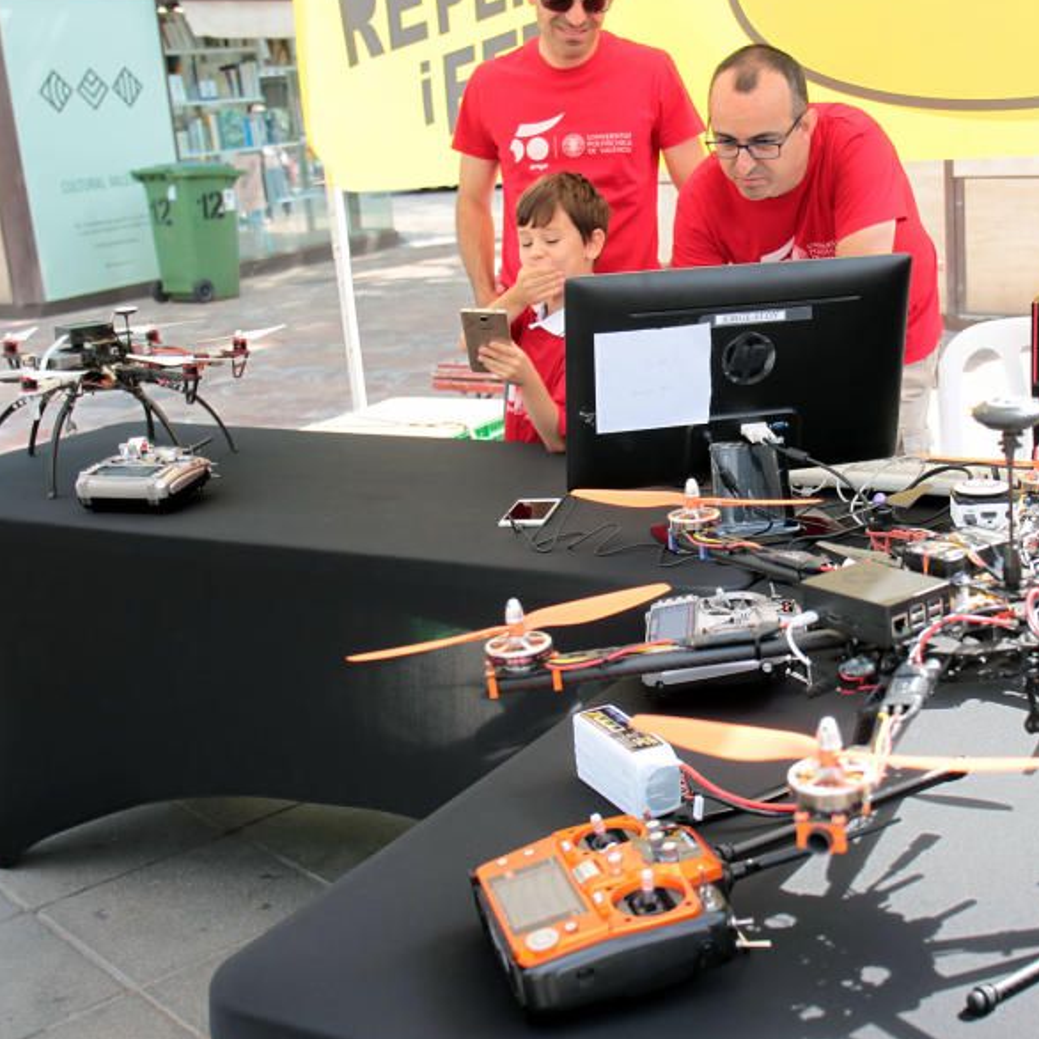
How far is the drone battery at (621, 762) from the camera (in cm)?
161.1
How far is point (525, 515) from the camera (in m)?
2.648
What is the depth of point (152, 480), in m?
2.895
